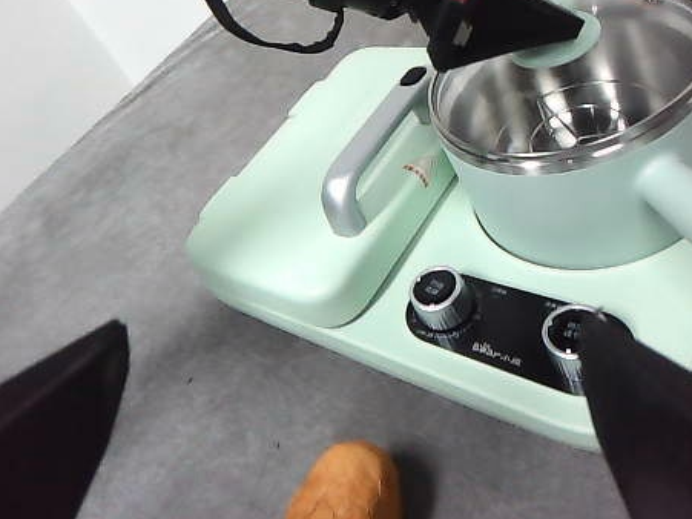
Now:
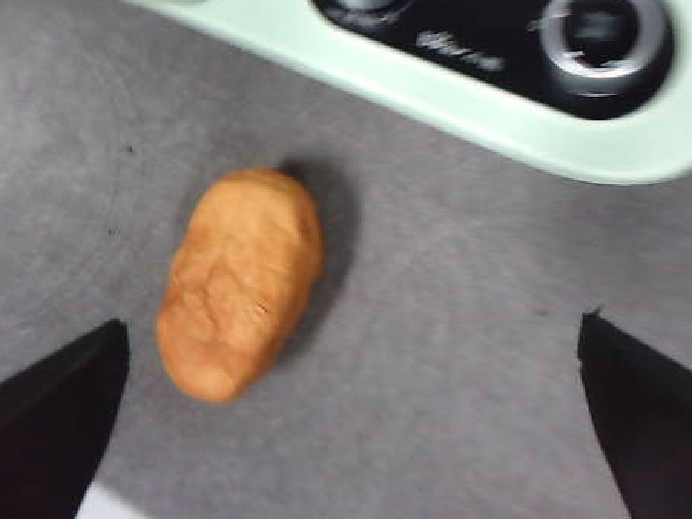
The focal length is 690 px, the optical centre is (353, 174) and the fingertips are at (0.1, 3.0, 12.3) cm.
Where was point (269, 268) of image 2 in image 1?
[356, 504]
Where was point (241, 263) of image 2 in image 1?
[338, 498]
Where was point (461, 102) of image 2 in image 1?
[497, 384]
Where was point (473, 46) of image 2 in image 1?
[505, 351]
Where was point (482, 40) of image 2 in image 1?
[510, 346]
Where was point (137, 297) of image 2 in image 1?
out of view
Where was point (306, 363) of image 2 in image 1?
out of view
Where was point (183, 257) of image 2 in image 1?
[299, 494]
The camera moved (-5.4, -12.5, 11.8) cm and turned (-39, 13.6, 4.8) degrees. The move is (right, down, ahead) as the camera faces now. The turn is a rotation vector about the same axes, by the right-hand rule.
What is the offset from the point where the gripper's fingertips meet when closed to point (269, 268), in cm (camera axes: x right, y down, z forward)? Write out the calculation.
In image 1: (356, 504)
Lens distortion: small
Without the rotation = (356, 504) rotated by (39, -13.6, -4.8) degrees = (196, 15)
Shift in y = 15 - 268 = -253 px
Pixels from centre = 15 - 174 = -159 px
Depth = (focal length * move down - pixels from centre * move ahead) / shift = (690 * (-12.5) - (-159) * 11.8) / (-253) = (-8625 - (-1876.2)) / (-253) = -6748.8 / (-253) = 26.7 cm
Right of the camera = (x - centre x) * depth / focal length = (269 - 353) * 26.7 / 690 = -3.3 cm
Down from the camera = (y - centre y) * depth / focal length = (268 - 174) * 26.7 / 690 = 3.6 cm
Offset = (right, down, depth) - fingertips = (-3.3, 3.6, 26.7) - (0.1, 3.0, 12.3) = (-3.4, 0.6, 14.4) cm
Between the fingers? no
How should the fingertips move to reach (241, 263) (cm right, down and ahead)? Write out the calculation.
In image 1: (338, 498)
Lens distortion: small
Without the rotation = (338, 498) rotated by (39, -13.6, -4.8) degrees = (177, 12)
Shift in y = 12 - 263 = -251 px
Pixels from centre = 12 - 174 = -162 px
Depth = (focal length * move down - pixels from centre * move ahead) / shift = (690 * (-12.5) - (-162) * 11.8) / (-251) = (-8625 - (-1911.6)) / (-251) = -6713.4 / (-251) = 26.7 cm
Right of the camera = (x - centre x) * depth / focal length = (241 - 353) * 26.7 / 690 = -4.3 cm
Down from the camera = (y - centre y) * depth / focal length = (263 - 174) * 26.7 / 690 = 3.4 cm
Offset = (right, down, depth) - fingertips = (-4.3, 3.4, 26.7) - (0.1, 3.0, 12.3) = (-4.4, 0.4, 14.4) cm
Between the fingers? no
